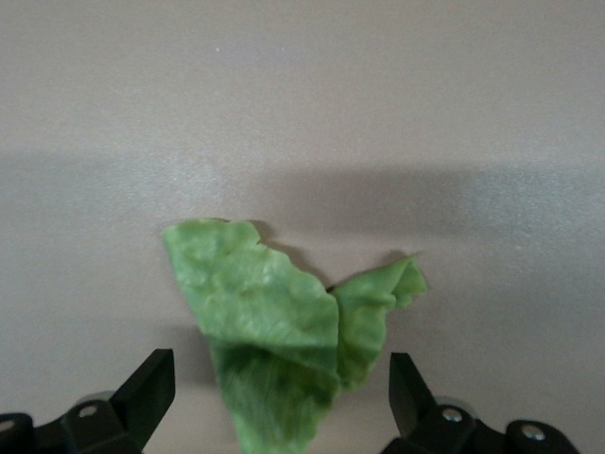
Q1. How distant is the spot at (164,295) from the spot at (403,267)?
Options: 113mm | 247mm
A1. 113mm

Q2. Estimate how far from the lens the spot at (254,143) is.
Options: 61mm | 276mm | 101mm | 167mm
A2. 167mm

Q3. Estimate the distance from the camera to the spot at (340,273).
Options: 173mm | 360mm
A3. 173mm

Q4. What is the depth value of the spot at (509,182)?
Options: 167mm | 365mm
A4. 167mm

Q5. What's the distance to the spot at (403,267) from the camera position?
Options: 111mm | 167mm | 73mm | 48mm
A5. 167mm

